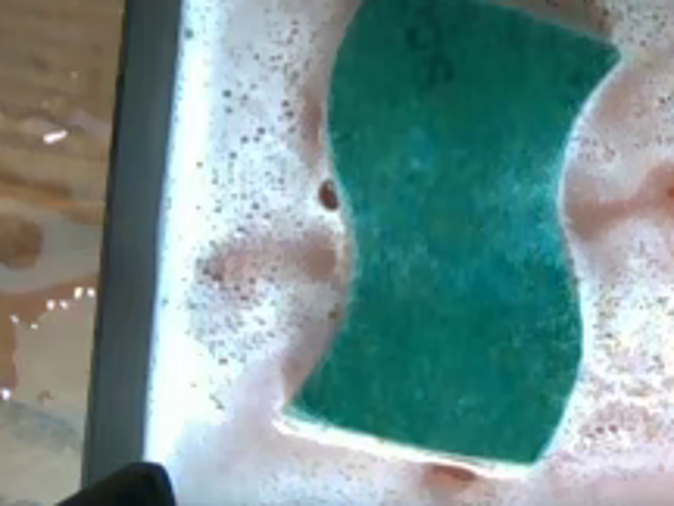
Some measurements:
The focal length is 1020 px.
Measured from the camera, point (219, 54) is two hundred eighty-two millimetres away.
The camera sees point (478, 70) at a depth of two hundred sixty-five millimetres.
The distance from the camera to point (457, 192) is two hundred sixty-six millimetres.
